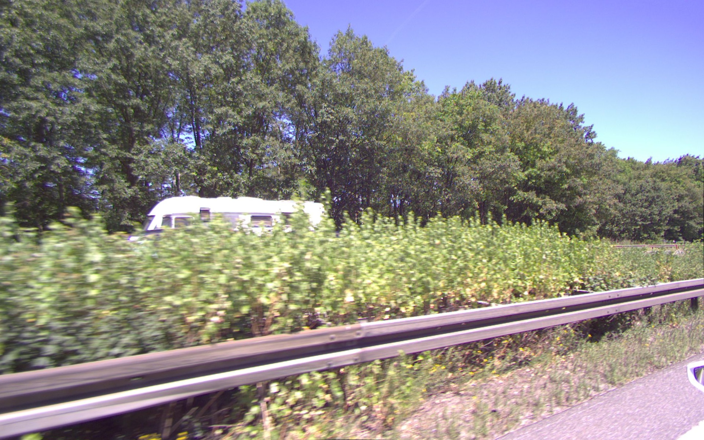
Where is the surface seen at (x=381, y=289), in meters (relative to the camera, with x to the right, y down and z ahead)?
(0.25, 0.58, 3.28)

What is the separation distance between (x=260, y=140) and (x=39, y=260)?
24125 millimetres

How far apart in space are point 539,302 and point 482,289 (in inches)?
32.0

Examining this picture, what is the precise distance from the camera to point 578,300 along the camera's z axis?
4.37 m

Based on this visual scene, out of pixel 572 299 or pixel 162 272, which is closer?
pixel 162 272

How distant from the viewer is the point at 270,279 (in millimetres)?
2689

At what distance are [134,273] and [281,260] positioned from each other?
1.00 m

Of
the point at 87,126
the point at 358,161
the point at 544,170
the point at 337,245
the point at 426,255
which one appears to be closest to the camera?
the point at 337,245

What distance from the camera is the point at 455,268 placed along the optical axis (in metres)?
3.69

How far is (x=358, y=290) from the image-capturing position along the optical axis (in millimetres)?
2918

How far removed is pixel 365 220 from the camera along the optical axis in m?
4.20

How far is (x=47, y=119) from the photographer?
20977 millimetres

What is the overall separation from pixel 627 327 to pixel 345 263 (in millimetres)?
4800

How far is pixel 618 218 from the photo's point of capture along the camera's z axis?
56.3m

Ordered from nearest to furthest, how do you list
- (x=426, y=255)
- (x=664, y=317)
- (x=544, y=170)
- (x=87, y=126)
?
(x=426, y=255)
(x=664, y=317)
(x=87, y=126)
(x=544, y=170)

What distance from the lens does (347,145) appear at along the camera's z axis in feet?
97.7

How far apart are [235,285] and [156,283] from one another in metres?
0.59

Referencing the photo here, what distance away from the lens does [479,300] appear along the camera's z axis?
397 centimetres

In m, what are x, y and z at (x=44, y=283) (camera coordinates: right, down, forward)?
(-2.03, 0.38, 2.37)

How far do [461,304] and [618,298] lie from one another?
2.89 meters

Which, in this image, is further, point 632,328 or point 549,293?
point 632,328

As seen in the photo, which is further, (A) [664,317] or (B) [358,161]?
(B) [358,161]

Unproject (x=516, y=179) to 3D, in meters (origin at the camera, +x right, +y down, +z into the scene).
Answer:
(19.06, -4.95, 42.58)
